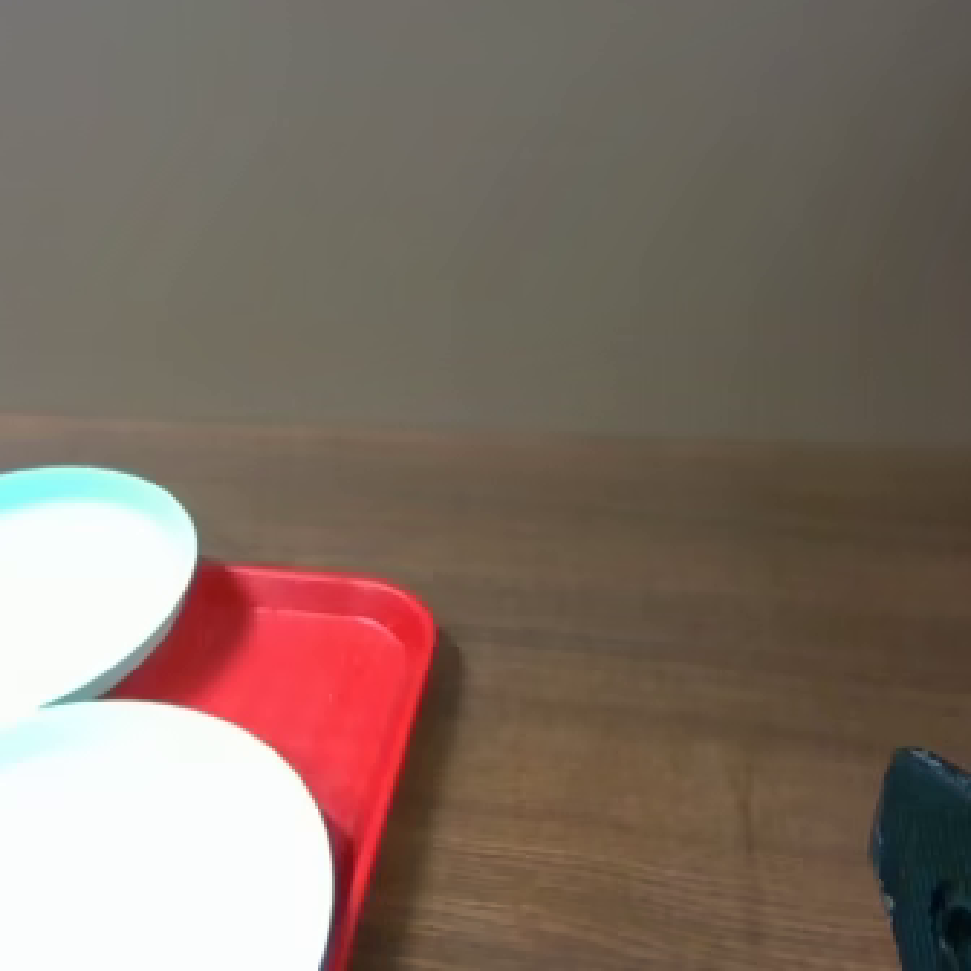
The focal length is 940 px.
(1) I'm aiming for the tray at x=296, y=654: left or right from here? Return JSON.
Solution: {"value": "left"}
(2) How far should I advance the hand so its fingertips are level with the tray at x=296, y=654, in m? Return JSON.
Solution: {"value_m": 0.266}
